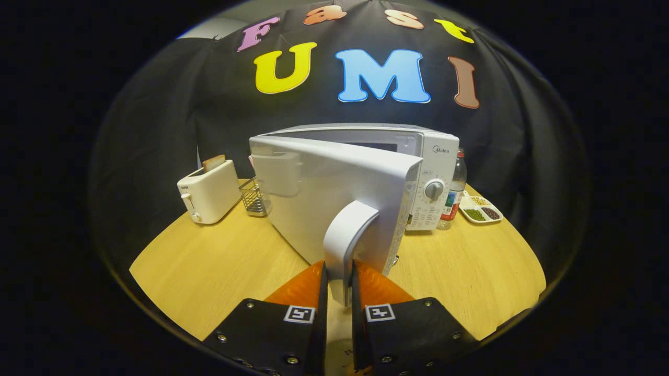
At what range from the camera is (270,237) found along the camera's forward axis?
0.37 meters

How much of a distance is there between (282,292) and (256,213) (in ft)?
1.36

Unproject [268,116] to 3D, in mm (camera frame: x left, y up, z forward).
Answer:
(306, 394, 630)

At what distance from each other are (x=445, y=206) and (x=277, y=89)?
782 millimetres

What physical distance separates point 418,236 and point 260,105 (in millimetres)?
813

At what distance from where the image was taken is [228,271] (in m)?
0.27

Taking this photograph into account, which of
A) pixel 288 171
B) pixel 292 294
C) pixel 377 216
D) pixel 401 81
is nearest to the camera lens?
pixel 292 294

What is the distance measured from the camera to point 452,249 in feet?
0.94

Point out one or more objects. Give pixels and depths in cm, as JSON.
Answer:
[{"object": "wooden table", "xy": [209, 271], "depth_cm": 25.7}, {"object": "square white tag", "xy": [299, 314], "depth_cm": 6.2}, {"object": "microwave", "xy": [434, 156], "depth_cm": 25.5}]

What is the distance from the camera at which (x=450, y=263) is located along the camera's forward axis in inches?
10.11

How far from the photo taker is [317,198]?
165mm

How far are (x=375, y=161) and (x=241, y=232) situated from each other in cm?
42.4

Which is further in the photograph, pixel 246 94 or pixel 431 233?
pixel 246 94

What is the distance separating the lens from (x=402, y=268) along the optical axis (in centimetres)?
27.2

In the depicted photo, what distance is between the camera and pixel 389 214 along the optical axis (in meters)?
0.11

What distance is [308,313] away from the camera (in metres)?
0.06

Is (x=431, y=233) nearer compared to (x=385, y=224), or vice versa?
(x=385, y=224)

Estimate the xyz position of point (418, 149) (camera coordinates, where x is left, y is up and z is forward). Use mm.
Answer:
(-135, 89, 262)
